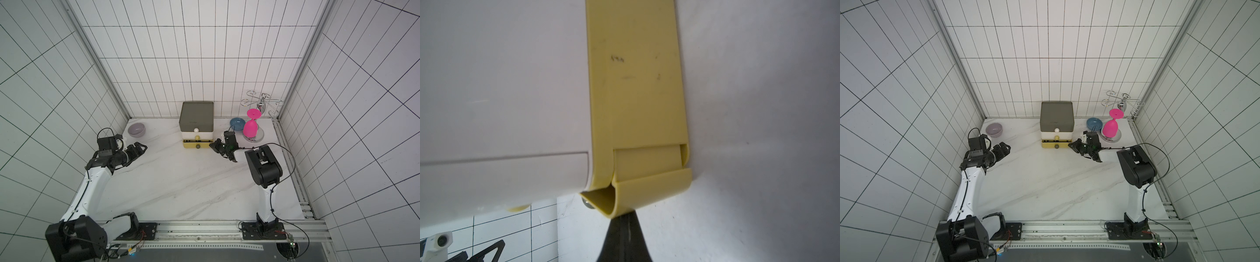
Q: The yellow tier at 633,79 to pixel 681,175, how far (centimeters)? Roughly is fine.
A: 6 cm
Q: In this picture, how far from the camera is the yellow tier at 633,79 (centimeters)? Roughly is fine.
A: 8 cm
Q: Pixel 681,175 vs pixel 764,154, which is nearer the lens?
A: pixel 764,154
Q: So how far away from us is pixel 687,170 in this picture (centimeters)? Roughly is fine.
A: 10 cm
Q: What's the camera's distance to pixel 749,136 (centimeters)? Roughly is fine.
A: 8 cm
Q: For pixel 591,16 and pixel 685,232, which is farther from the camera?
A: pixel 685,232
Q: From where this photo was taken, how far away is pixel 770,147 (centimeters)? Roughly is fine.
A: 7 cm
